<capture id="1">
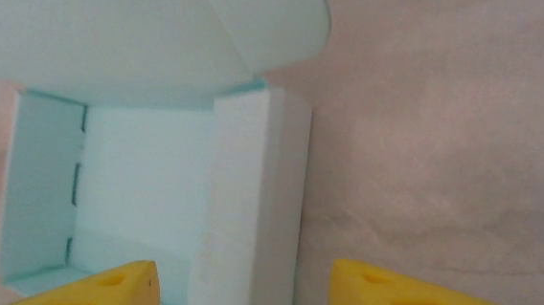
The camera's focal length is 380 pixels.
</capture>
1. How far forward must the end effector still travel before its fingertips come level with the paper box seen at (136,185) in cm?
10.4
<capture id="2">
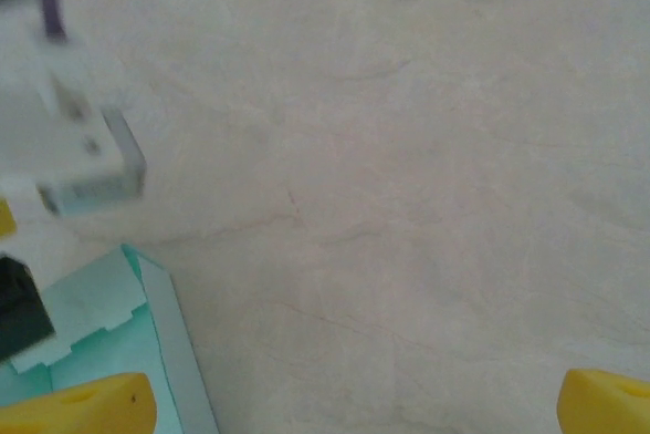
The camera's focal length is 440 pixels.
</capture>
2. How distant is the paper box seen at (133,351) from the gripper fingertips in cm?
23.9
